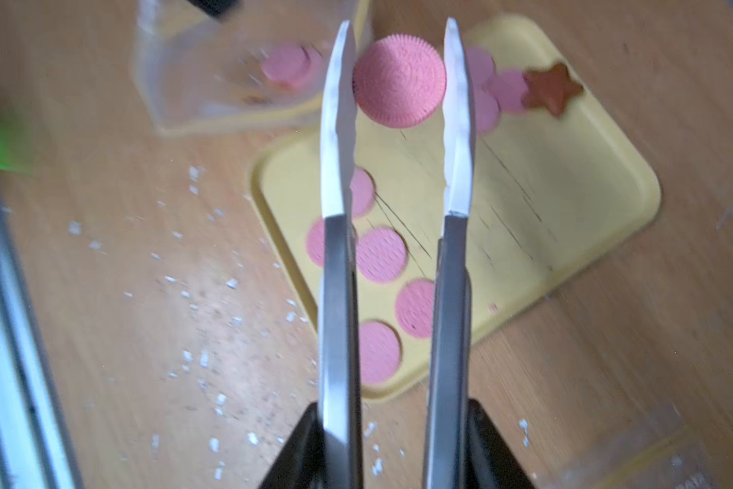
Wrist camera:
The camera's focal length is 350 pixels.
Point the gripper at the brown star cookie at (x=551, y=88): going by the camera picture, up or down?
In this camera frame, the fingers aim at the brown star cookie at (x=551, y=88) once they move up.

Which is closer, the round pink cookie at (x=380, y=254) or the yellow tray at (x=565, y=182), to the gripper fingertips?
Out of the round pink cookie at (x=380, y=254) and the yellow tray, the TCP is closer to the round pink cookie.

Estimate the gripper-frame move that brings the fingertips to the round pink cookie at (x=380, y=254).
In the end effector's own frame, reaching the round pink cookie at (x=380, y=254) takes a move of 0.5 cm left, 6.3 cm down and 18.4 cm forward.

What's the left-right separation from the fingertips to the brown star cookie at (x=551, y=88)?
The left/right gap between the gripper fingers and the brown star cookie at (x=551, y=88) measures 14.6 cm right.

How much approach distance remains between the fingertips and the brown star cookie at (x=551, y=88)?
The approach depth from the fingertips to the brown star cookie at (x=551, y=88) is about 26.4 cm.

